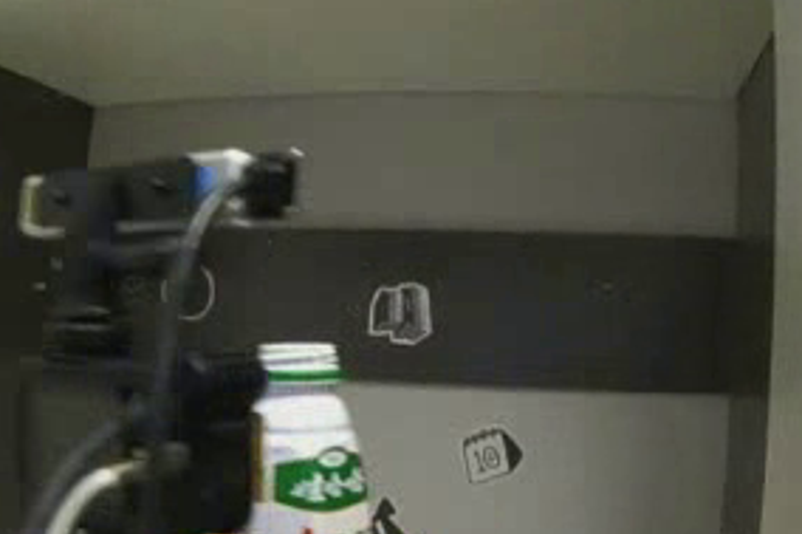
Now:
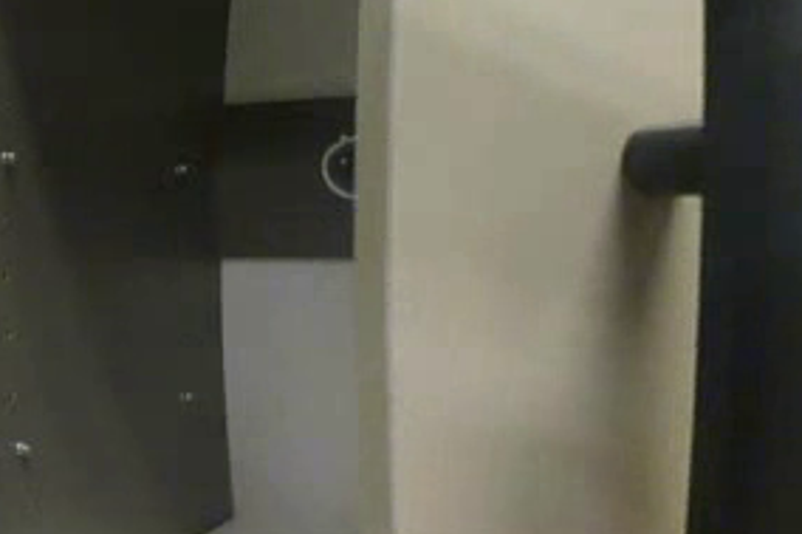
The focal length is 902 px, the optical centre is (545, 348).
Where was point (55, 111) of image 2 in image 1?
out of view
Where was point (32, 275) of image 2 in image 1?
out of view
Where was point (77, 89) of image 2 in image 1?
out of view
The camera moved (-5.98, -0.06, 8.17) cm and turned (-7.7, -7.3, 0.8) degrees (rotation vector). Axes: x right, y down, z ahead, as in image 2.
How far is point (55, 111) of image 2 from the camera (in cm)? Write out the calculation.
In image 1: out of view, so can't triangulate
Depth ≈ 41.0 cm
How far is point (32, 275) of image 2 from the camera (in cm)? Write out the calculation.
In image 1: out of view, so can't triangulate
Depth ≈ 40.7 cm
